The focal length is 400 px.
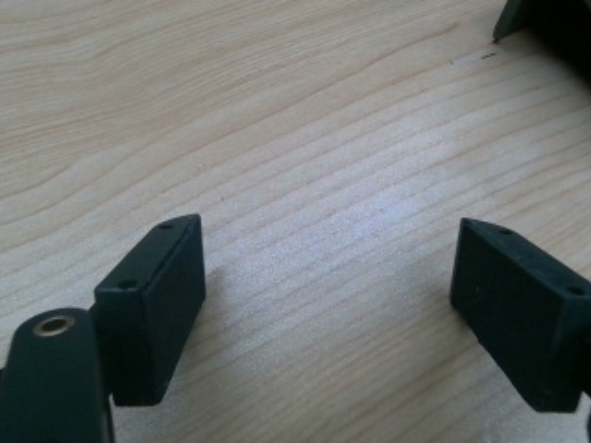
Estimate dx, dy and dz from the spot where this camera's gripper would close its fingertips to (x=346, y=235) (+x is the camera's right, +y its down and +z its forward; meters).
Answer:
(0.007, -0.004, 0.003)

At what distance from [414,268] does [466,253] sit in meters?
0.026

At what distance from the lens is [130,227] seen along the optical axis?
115 mm

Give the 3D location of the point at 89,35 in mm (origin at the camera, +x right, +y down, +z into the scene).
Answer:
(-81, -73, 156)

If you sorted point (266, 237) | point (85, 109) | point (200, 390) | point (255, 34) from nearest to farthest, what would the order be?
point (200, 390), point (266, 237), point (85, 109), point (255, 34)

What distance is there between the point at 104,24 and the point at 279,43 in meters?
0.072

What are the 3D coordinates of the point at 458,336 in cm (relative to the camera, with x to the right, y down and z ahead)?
(4.2, 2.9, 10.3)

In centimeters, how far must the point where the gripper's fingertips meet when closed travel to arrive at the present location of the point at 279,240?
1.3

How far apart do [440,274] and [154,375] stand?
0.078 meters

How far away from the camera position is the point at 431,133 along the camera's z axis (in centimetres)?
13.7

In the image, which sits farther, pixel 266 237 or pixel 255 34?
pixel 255 34

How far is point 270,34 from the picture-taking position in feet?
0.525

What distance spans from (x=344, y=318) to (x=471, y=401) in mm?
35

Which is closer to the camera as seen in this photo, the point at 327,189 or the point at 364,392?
the point at 364,392

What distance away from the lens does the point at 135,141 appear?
13.1cm

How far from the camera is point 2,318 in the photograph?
0.101 m

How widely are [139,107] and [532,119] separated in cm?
13.8

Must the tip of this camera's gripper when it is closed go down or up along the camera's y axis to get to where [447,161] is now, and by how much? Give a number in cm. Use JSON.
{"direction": "up", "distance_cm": 2.7}

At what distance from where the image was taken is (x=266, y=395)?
0.094 m

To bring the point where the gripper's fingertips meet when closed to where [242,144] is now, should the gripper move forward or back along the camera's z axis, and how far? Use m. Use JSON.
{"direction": "forward", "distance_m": 0.018}

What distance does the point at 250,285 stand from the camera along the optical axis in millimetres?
108

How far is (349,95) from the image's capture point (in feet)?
0.475

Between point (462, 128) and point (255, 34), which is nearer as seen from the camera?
point (462, 128)

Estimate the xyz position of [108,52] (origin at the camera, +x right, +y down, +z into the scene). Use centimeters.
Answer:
(-7.2, -6.5, 15.2)

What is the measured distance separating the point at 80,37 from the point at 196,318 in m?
0.125

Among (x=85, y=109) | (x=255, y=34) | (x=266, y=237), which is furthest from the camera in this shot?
(x=255, y=34)

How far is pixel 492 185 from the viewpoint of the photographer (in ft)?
0.416
